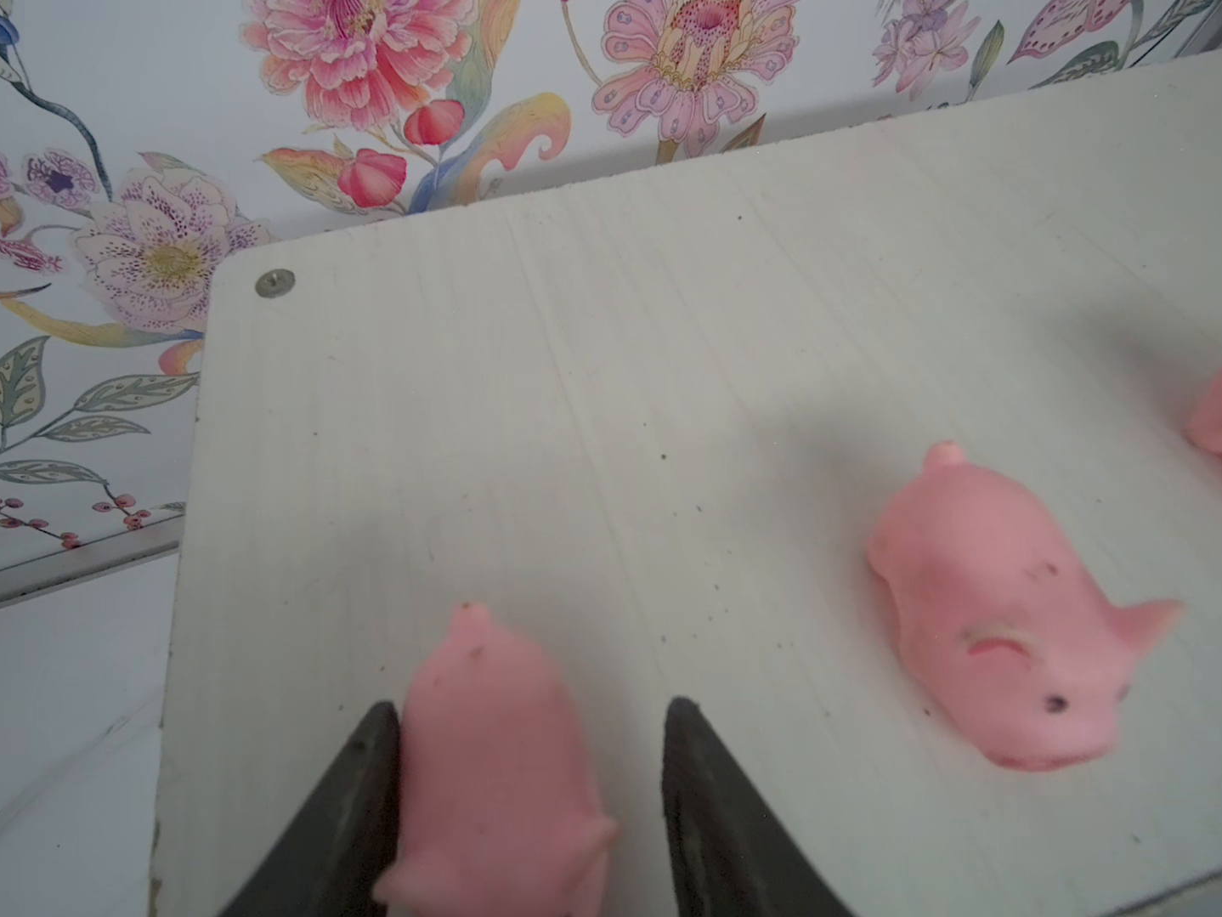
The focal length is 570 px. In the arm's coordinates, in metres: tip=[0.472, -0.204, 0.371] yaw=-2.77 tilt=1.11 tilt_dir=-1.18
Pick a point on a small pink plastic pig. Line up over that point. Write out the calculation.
Small pink plastic pig: at (1020, 646)
Where the gripper would land: (531, 751)
Gap right in the picture ~ 0.076 m
Gap up in the picture ~ 0.008 m
Picture right, in the arm's axes = (cos(yaw), sin(yaw)) = (cos(-2.77), sin(-2.77)) = (-0.932, -0.363)
Picture up, in the arm's axes = (-sin(yaw), cos(yaw)) = (0.363, -0.932)
Move = gap right * picture right + gap up * picture up = 0.076 * (-0.932, -0.363) + 0.008 * (0.363, -0.932) = (-0.068, -0.035) m
Target = tip + move = (0.472, -0.204) + (-0.068, -0.035) = (0.404, -0.239) m
Distance to move = sqrt((-0.068)**2 + (-0.035)**2) = 0.076 m
Lined up already (within 0.02 m)? 0.076 >= 0.02, so no
